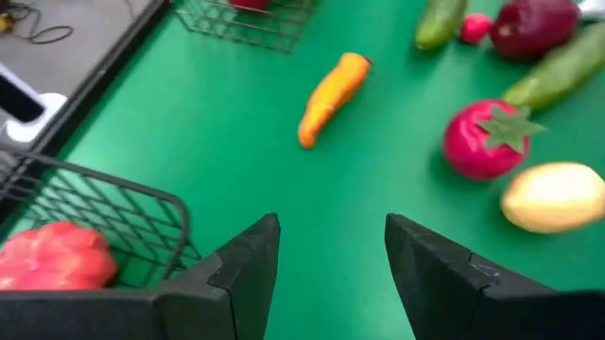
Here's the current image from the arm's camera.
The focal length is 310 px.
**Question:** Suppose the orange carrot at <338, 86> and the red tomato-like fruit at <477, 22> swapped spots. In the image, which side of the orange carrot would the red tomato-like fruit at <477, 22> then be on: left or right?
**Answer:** Left.

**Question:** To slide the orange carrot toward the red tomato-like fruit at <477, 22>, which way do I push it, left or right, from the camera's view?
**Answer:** Right.

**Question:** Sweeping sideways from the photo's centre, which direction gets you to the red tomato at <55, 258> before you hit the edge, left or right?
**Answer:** Left.

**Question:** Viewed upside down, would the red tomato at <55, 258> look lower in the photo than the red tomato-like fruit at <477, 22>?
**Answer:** No.

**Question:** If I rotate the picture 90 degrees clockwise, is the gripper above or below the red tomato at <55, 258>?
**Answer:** Below.

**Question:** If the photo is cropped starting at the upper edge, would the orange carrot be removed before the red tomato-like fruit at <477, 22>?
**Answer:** No.

